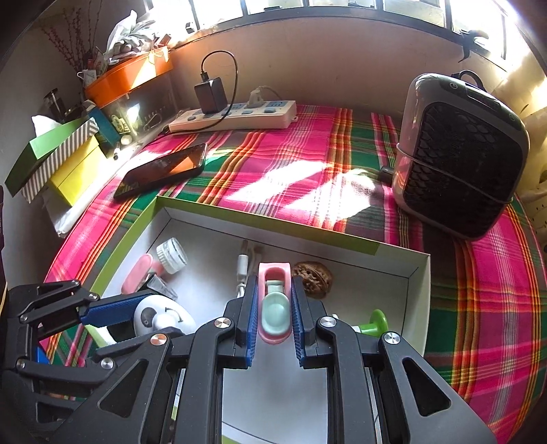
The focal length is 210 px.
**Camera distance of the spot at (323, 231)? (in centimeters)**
Approximately 13.4 cm.

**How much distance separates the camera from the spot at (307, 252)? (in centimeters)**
15.8 cm, roughly.

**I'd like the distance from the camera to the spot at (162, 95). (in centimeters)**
42.9 cm or so.

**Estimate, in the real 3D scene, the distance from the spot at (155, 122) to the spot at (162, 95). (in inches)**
approx 3.1 in

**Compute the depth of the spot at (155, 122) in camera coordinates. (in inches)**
Maybe 17.7 in.

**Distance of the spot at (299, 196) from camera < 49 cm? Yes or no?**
yes

